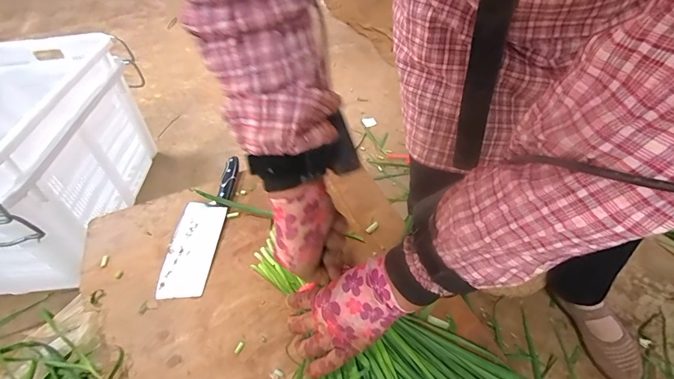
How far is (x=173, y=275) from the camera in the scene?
535mm

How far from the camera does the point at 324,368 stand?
37.5 cm

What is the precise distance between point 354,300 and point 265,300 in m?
0.17

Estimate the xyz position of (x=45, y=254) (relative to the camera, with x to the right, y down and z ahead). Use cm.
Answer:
(-65.9, 14.8, 80.6)

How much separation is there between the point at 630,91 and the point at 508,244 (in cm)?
11.3

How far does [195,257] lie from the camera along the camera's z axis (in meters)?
0.55

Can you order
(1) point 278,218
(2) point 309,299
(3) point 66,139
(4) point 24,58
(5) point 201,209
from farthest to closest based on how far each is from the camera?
(4) point 24,58 → (3) point 66,139 → (5) point 201,209 → (2) point 309,299 → (1) point 278,218

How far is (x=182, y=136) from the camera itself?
1.48m

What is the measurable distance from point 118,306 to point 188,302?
102 mm

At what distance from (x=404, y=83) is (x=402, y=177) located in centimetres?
71.0

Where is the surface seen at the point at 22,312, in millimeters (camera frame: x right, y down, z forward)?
(-806, 317, 916)

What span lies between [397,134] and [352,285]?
3.351 feet

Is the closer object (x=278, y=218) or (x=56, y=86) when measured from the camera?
(x=278, y=218)

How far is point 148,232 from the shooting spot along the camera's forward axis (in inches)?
23.75

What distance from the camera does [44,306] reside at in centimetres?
92.9

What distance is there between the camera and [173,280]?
1.735ft

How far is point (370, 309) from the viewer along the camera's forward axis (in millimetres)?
369

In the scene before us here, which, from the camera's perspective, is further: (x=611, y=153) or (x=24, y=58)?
(x=24, y=58)

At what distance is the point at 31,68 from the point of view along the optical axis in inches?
47.53

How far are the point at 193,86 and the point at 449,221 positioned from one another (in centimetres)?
178.6

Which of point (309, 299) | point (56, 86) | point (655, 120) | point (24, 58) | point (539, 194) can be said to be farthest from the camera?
point (56, 86)

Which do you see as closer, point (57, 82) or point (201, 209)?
point (201, 209)

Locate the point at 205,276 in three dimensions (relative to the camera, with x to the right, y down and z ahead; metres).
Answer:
(-0.196, 0.130, 0.531)
